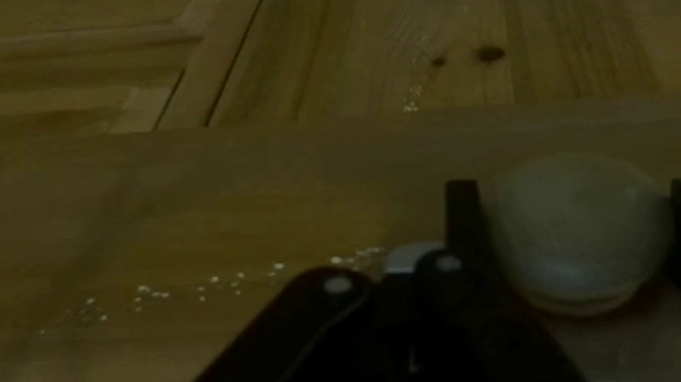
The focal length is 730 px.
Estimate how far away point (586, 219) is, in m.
0.162
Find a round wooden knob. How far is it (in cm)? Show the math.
Pixel: (587, 229)
Edges: (569, 153), (594, 315)
Apparent span = sqrt((594 - 569)^2 + (315 - 153)^2) = 164 px
Physical span ≈ 3.9 cm
Distance = focal length * physical span / apparent span = 730 * 3.9 / 164 = 17.4 cm
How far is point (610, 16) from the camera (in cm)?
50.0
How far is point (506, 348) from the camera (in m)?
0.095
